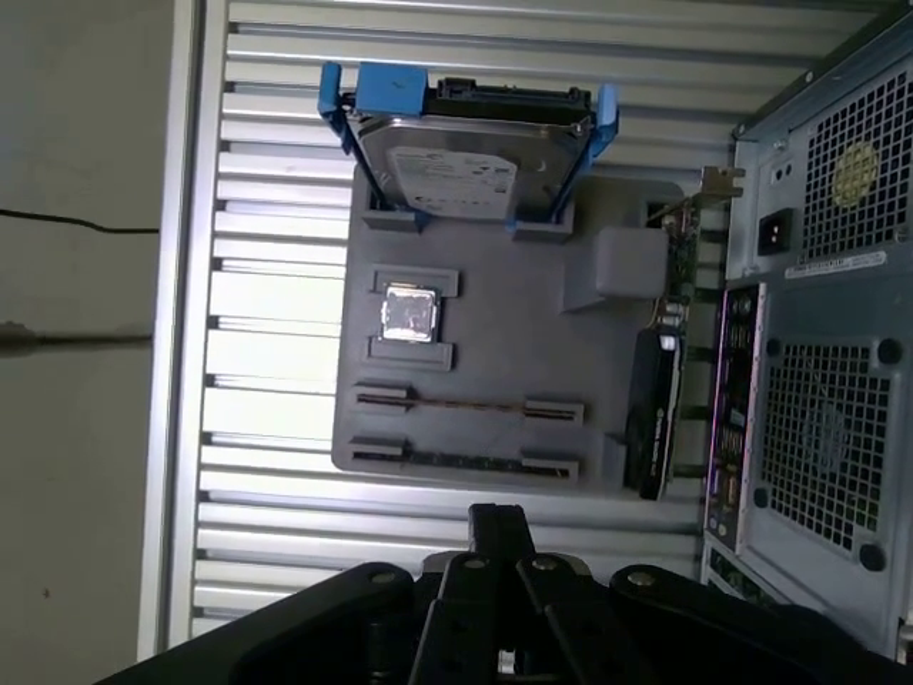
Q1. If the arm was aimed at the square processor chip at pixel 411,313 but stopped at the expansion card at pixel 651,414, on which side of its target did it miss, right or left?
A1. Right.

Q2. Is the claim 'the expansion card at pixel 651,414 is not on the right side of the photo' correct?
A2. No.

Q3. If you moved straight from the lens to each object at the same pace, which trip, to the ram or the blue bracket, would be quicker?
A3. The blue bracket.

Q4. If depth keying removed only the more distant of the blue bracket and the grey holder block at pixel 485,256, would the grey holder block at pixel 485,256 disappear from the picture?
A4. Yes.

